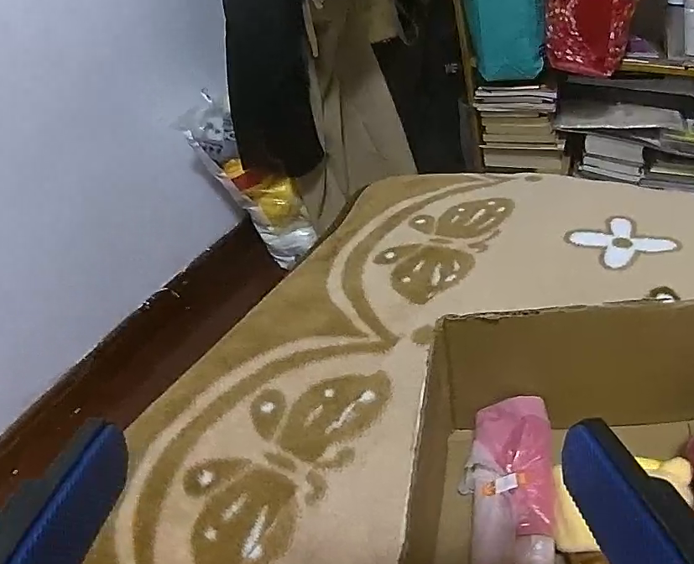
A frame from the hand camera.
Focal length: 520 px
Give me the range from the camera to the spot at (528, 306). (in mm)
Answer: Close to 411 mm.
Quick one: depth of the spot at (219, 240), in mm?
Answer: 1355 mm, roughly.
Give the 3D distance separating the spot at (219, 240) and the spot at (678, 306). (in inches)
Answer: It comes to 48.9 in.
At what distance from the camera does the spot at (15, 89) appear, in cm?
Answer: 81.4 cm or so.
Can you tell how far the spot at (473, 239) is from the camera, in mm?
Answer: Maybe 523 mm.
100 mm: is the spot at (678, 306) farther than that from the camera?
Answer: yes
